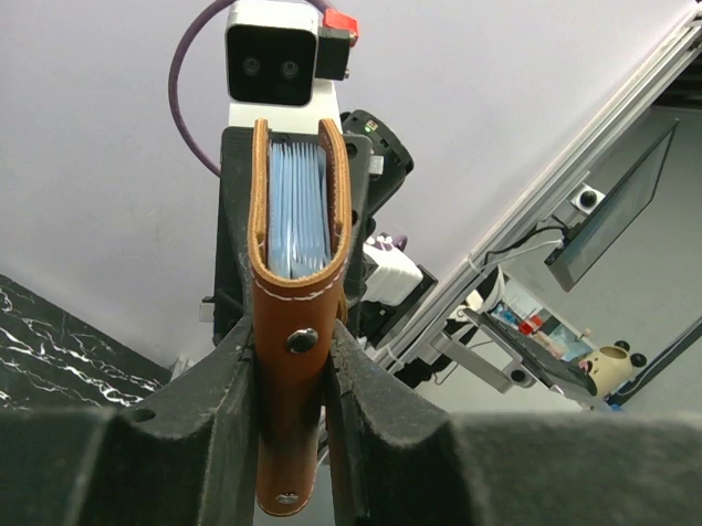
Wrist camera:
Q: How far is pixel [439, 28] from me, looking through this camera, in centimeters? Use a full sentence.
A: Pixel [439, 28] has a depth from the camera of 69.4cm.
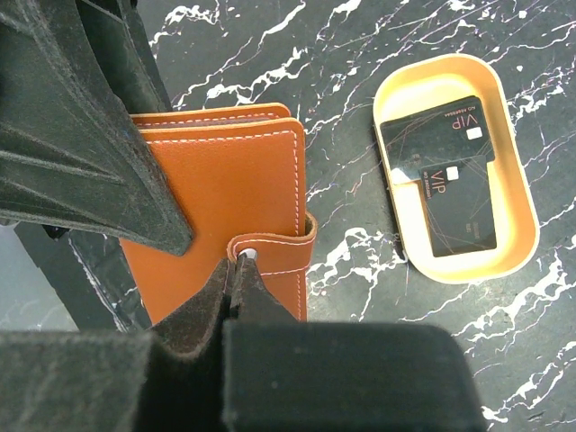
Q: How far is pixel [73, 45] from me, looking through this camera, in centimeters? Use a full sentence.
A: Pixel [73, 45] has a depth from the camera of 9.4cm.
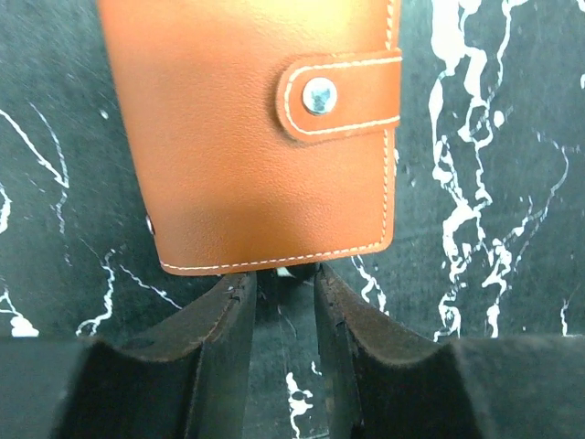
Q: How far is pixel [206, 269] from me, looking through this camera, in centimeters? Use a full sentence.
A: Pixel [206, 269] has a depth from the camera of 12.3cm.
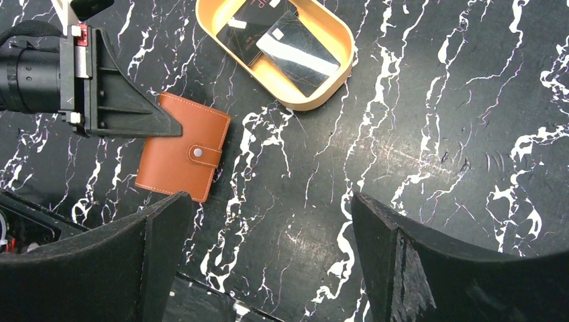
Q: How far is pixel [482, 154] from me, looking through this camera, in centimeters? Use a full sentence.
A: Pixel [482, 154] has a depth from the camera of 29.7cm.
